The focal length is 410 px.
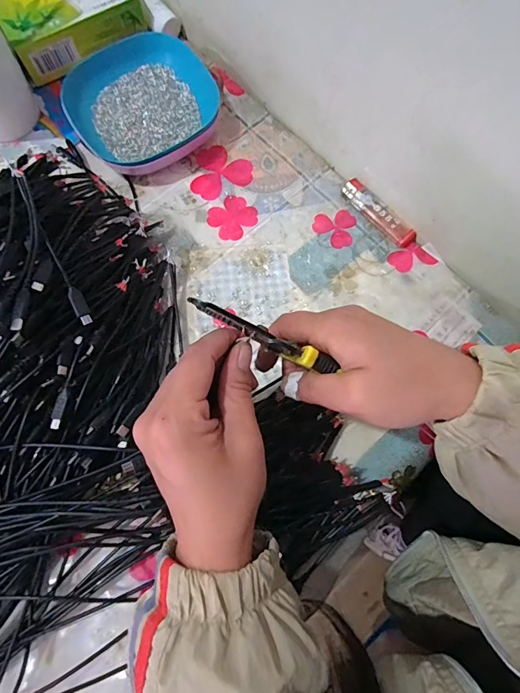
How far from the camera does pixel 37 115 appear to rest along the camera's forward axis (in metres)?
0.428

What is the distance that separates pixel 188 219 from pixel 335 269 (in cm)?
15.2

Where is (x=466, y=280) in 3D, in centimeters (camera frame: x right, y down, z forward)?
(19.3, -6.2, 38.7)

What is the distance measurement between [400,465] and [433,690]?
0.479 feet

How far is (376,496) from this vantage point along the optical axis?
0.315m

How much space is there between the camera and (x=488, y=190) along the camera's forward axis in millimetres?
307

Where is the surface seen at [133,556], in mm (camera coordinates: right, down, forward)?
(-96, 159, 315)

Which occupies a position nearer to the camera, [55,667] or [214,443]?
[214,443]

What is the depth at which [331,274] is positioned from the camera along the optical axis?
393mm

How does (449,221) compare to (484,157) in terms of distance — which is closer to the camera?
(484,157)

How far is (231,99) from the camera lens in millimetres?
448

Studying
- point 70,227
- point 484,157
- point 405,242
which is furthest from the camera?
point 405,242

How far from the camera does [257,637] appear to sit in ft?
0.720

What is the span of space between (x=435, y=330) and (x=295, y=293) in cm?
13.2

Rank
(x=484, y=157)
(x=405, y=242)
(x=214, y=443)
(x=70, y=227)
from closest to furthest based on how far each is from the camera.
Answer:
(x=214, y=443) → (x=484, y=157) → (x=70, y=227) → (x=405, y=242)

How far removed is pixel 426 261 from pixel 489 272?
0.184 ft

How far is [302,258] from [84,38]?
321mm

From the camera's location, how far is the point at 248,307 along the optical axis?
1.258 feet

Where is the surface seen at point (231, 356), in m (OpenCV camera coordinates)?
(-0.017, 0.006, 0.248)

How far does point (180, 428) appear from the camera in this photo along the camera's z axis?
0.207 metres

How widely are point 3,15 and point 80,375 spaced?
0.379 m

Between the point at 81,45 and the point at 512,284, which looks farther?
the point at 81,45

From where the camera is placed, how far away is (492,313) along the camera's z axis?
0.381 m
